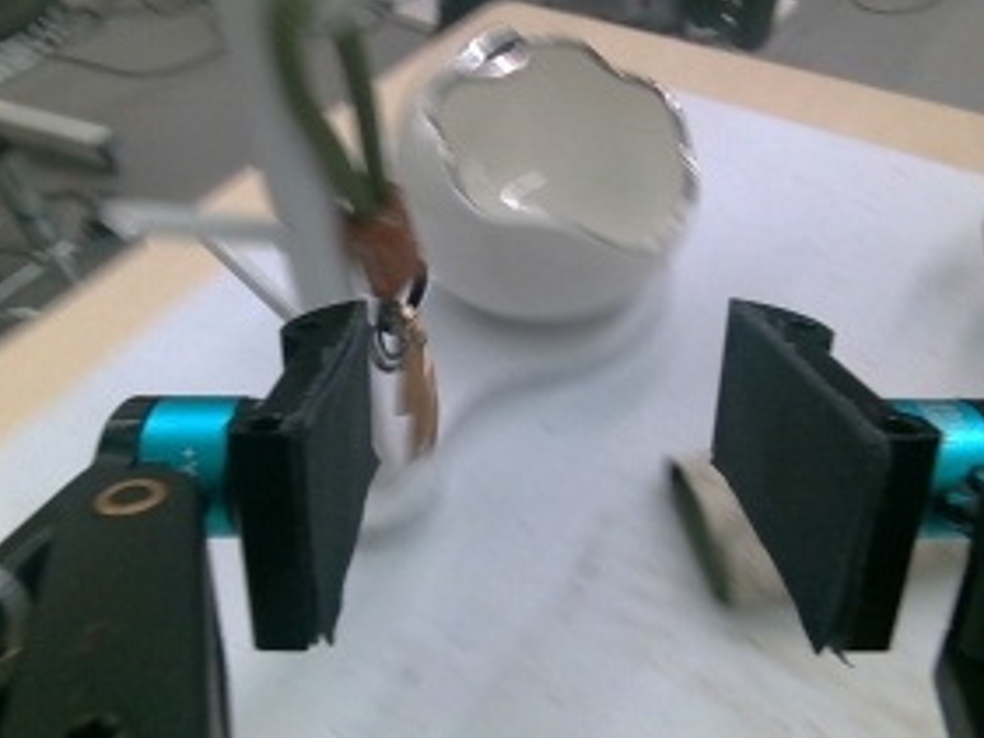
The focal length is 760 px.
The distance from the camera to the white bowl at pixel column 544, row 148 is 35.4 centimetres.
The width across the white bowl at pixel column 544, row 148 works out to 12.5 centimetres.
